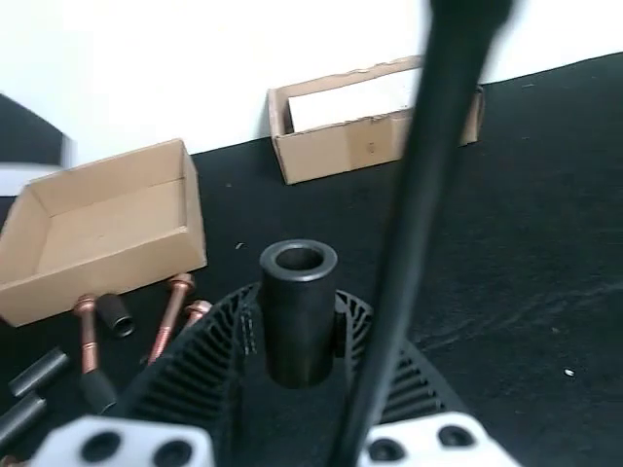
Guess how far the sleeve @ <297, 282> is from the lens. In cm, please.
Looks like 10.1 cm.
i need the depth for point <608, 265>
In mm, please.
Somewhere near 265 mm.
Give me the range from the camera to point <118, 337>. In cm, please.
28.8 cm or so.
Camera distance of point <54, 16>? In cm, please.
Point <54, 16> sits about 38.4 cm away.
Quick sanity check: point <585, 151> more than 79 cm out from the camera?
no
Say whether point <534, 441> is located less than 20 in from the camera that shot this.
yes
